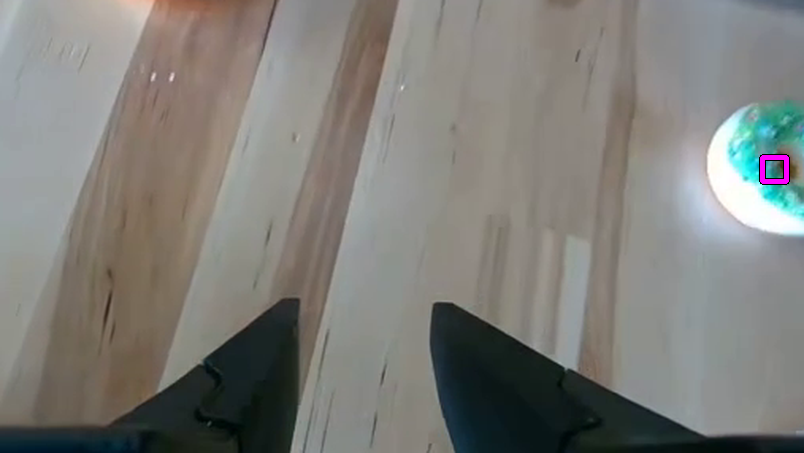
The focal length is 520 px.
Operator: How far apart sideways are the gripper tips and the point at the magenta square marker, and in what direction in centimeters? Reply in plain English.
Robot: The arm's lateral step to align the jaws with the point at the magenta square marker is 15 cm right.
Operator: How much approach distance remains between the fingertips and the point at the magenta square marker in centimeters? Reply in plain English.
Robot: The remaining forward travel before the fingers are even with the point at the magenta square marker is 9 cm.
